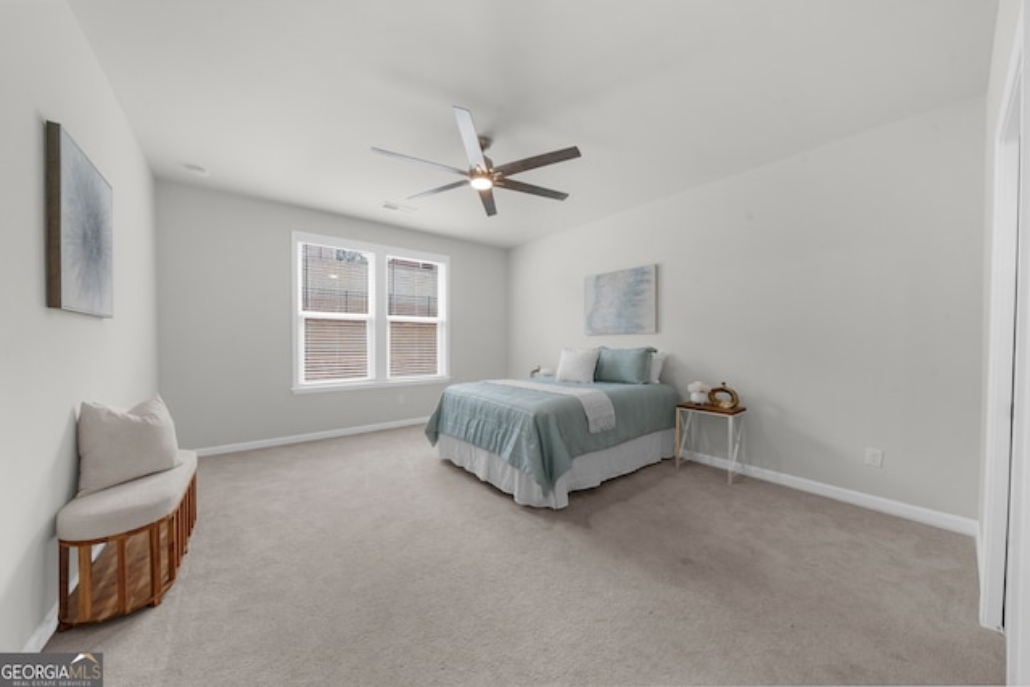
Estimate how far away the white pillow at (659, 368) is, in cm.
401.2
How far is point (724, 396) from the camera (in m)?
3.439
